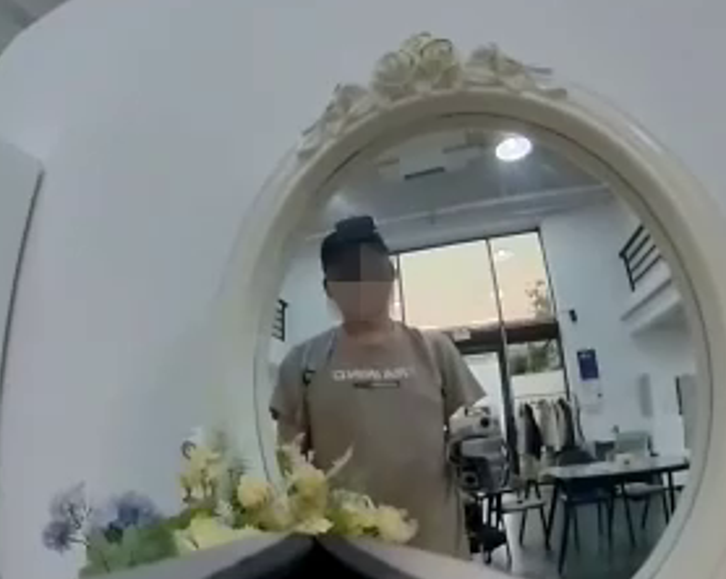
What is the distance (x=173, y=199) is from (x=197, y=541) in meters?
0.512

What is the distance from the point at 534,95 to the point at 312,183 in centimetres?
27.0

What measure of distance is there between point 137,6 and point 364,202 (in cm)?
116.5

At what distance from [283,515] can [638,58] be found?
626 mm

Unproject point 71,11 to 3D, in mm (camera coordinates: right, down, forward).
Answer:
(-1308, -1359, 1384)

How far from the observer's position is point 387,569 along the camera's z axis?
79 mm

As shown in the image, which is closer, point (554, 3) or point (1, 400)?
point (554, 3)

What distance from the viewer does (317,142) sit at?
467 mm

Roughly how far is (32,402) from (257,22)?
86.5 centimetres

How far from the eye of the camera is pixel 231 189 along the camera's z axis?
0.546 metres

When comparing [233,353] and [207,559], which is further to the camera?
[233,353]

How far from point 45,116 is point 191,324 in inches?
44.05

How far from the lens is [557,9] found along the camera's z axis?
0.457 metres

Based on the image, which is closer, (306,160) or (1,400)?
(306,160)

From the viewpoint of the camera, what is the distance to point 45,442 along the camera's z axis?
0.555 m

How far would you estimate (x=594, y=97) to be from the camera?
15.44 inches

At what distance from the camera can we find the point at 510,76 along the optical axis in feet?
1.362

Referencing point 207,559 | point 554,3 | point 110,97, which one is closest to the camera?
point 207,559

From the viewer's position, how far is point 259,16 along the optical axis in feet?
2.215

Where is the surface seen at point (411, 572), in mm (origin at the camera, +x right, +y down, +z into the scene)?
(12, 64, 77)

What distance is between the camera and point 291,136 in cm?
53.2

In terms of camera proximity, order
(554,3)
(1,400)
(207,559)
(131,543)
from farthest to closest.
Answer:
(1,400), (554,3), (131,543), (207,559)

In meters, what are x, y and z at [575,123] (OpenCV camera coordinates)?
(0.227, -0.179, 0.391)
